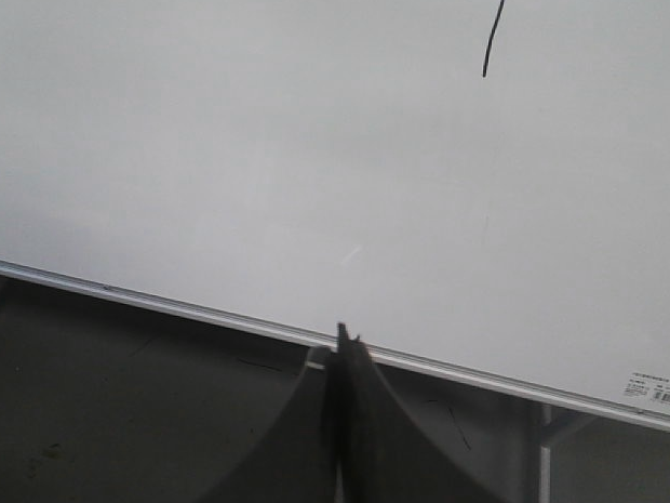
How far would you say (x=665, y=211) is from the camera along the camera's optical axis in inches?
16.00

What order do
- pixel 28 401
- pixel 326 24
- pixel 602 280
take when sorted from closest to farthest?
pixel 326 24, pixel 602 280, pixel 28 401

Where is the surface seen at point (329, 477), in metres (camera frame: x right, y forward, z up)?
(-0.001, 0.068, -0.029)

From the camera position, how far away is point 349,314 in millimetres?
509

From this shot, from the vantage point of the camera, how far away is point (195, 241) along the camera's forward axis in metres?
0.506

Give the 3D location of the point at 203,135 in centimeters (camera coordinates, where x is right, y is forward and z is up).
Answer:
(-11.2, 45.4, 9.9)

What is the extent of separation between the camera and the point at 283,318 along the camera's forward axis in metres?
0.528

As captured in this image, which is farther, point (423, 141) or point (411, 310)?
point (411, 310)

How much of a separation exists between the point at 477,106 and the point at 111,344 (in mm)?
1118

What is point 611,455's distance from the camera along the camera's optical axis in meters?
1.109

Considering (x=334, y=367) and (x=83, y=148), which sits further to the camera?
(x=83, y=148)

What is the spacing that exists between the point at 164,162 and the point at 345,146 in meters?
0.165

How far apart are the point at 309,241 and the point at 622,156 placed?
25.7cm

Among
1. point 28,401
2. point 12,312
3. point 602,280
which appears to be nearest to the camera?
point 602,280

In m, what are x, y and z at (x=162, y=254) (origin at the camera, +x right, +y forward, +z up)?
(-0.168, 0.520, -0.003)

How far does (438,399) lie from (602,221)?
0.858 metres

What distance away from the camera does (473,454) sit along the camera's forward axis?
1.144m

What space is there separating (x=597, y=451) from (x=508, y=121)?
37.91 inches

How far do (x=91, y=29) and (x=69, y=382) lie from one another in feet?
3.286

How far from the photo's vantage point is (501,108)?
39.7 centimetres

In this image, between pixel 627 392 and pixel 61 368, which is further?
pixel 61 368

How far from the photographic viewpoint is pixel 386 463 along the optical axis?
71mm

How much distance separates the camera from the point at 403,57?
39.4 centimetres
